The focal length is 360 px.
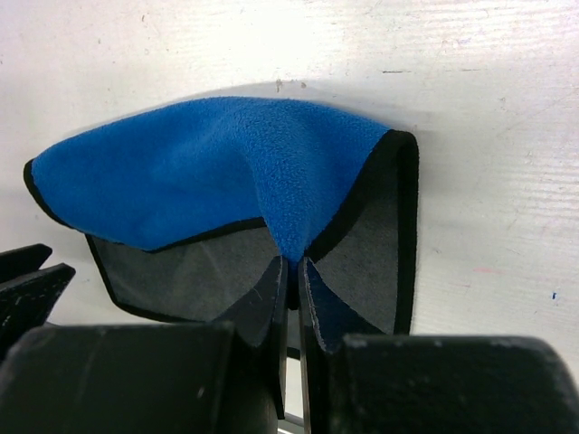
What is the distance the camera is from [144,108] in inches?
9.72

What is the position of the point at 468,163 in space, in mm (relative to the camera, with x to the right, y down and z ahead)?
(85, -30, 176)

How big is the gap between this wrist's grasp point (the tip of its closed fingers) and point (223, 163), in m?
0.08

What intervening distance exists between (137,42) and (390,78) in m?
0.17

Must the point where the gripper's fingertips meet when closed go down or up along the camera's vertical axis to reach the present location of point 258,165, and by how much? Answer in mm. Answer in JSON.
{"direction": "up", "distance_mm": 44}

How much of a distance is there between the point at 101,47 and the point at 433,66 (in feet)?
0.71

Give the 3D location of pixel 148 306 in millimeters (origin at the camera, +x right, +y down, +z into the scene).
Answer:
(-136, 77, 326)

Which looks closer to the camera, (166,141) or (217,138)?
(217,138)

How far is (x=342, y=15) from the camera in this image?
0.17 meters

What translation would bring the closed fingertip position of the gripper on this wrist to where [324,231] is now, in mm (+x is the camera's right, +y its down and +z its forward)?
(14, -14, 20)

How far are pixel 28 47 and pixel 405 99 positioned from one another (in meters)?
0.29

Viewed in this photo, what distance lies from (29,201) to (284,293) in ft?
1.18

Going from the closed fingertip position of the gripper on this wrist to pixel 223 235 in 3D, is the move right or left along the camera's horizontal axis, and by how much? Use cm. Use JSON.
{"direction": "left", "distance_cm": 5.1}

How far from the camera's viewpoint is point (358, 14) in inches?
6.73

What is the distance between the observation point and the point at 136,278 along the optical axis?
31.9cm

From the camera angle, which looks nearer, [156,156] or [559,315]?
[559,315]

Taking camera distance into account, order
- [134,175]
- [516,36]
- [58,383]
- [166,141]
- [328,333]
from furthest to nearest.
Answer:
[134,175]
[166,141]
[516,36]
[328,333]
[58,383]

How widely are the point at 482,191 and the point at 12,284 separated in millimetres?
300

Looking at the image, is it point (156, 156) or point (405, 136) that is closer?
point (405, 136)

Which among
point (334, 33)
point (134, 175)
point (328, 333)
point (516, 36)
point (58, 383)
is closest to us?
point (58, 383)

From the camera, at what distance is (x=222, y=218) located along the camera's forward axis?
0.23m

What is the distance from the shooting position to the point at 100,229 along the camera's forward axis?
10.67 inches

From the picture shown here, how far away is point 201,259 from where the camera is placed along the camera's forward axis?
275 mm

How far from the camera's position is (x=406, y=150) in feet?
0.60

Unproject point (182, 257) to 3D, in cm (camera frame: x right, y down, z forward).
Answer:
(-9.1, 2.7, 28.3)

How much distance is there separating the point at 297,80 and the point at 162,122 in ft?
0.29

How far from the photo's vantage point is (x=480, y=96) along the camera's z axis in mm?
163
